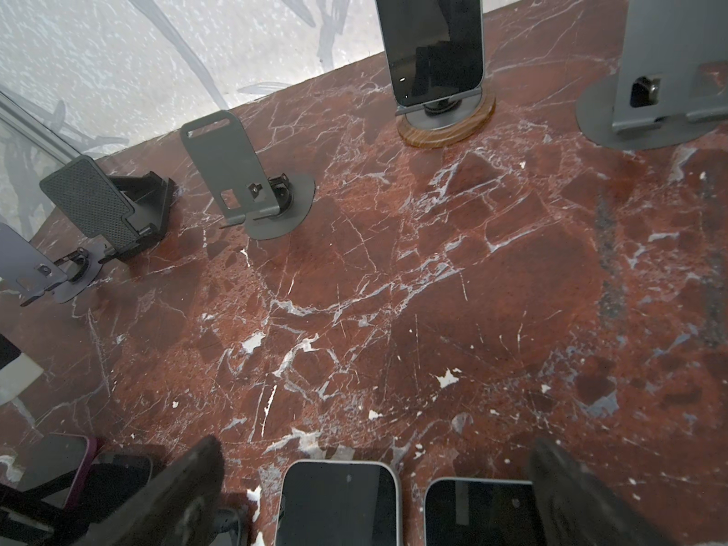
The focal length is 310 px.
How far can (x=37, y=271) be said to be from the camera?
368 millimetres

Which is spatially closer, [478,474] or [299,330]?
[478,474]

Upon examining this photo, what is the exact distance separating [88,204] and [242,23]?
0.998ft

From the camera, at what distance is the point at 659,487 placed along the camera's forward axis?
0.427 ft

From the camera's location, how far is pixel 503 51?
0.313 m

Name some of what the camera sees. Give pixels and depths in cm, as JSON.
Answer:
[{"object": "phone", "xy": [435, 47], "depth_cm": 22.7}]

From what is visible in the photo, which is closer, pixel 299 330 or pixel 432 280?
pixel 432 280

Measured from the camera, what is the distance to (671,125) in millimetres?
206

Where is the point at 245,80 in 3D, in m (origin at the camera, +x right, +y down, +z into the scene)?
(-0.189, -0.290, 0.503)

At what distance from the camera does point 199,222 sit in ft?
1.219

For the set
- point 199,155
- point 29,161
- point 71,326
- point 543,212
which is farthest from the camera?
point 29,161

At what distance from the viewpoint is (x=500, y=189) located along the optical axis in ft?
0.771

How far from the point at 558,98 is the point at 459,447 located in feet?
0.881

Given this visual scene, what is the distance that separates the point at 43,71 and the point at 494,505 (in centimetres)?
82.5

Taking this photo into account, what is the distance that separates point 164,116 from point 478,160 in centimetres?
59.2

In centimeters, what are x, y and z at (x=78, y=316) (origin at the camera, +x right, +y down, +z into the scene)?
(-33.7, 4.9, 37.2)

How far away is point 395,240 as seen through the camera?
0.249m

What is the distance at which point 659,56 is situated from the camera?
17.5 centimetres
